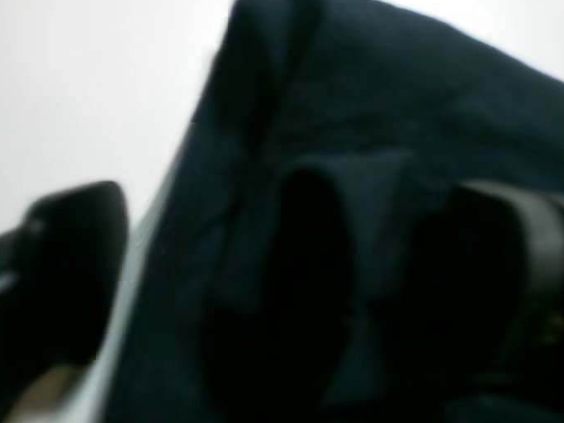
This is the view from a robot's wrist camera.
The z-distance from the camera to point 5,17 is 13 cm.
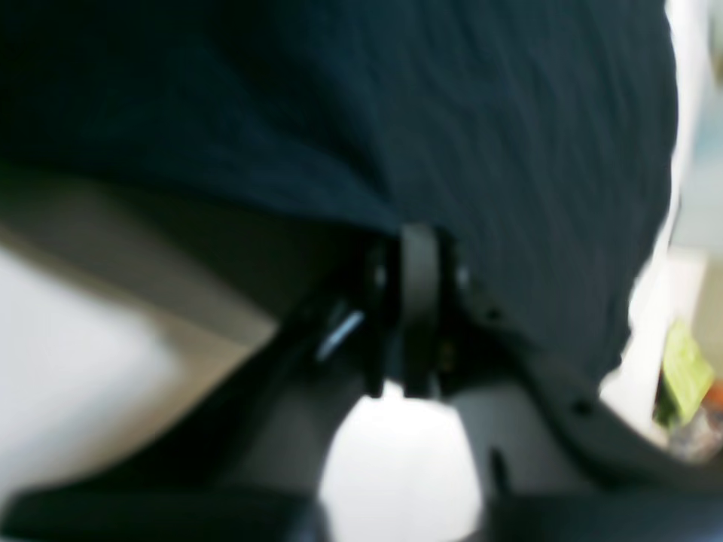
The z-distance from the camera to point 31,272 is 10 cm.
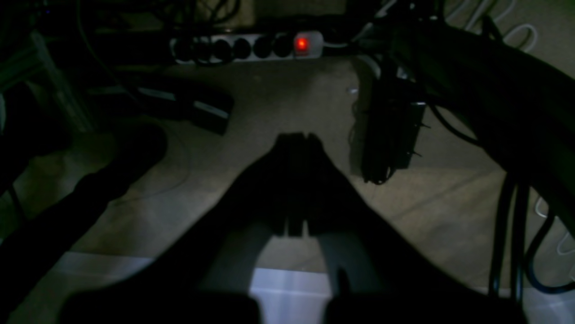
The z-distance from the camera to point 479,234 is 90 cm.
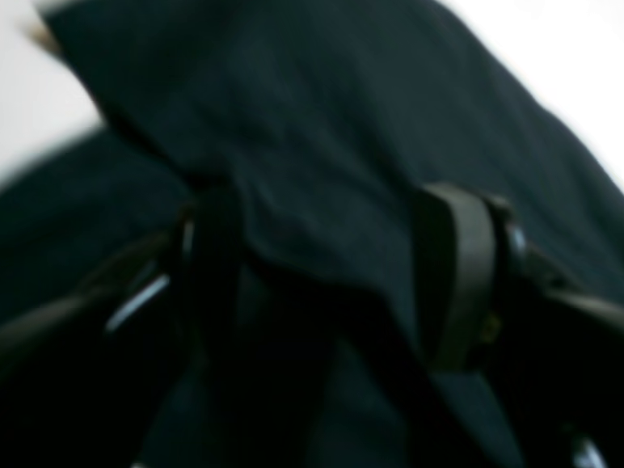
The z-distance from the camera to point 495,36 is 24 cm.
